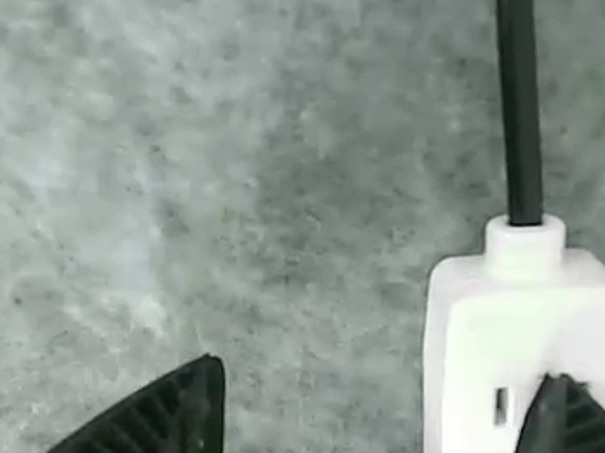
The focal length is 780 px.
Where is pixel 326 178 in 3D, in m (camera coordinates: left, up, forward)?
(-0.004, 0.008, 0.134)

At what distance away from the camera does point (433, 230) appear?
0.137 meters

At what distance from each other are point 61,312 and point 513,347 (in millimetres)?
79

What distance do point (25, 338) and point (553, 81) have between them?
0.102 metres

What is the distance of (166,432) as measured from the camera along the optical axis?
0.366ft

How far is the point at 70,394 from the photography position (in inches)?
5.78

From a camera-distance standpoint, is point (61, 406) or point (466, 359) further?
point (61, 406)

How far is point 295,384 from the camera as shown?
0.482 feet

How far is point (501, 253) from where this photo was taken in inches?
4.92

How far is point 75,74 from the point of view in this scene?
0.127m

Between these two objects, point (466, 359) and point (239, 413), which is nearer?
point (466, 359)

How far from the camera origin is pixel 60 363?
14.4 cm

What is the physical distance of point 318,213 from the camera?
0.445 feet

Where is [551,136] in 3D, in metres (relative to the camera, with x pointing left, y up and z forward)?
(-0.041, 0.015, 0.133)

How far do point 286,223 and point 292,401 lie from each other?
0.036 meters

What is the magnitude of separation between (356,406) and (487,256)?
0.040 meters
